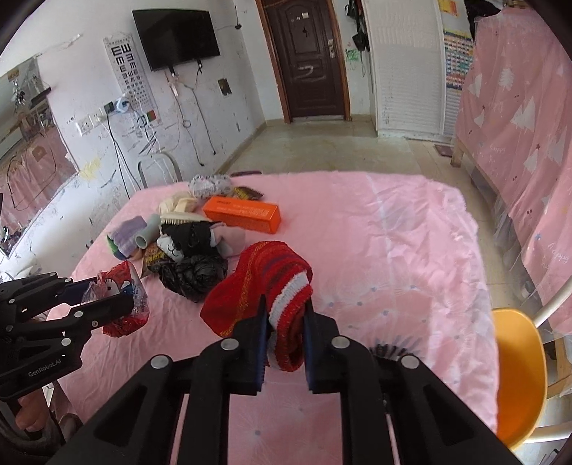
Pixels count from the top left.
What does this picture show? It shows black robotic grippers working over a pink-covered table with a pile of crumpled items and fabric on it.
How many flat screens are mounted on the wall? One
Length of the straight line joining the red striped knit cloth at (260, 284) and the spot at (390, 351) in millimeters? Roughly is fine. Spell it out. Ninety-eight millimetres.
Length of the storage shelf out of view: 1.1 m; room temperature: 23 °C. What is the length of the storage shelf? The storage shelf is 1.1 m long.
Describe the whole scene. A table with a pink cover stands in a white-walled room, with a pile of mixed items on its left side and a red fabric item with a white stripe near the middle. Black gripper fingers reach in from the bottom, and another black gripper at the left is at a crinkled red wrapper. Behind the table are a dark door, a wall-mounted screen and pink curtains.
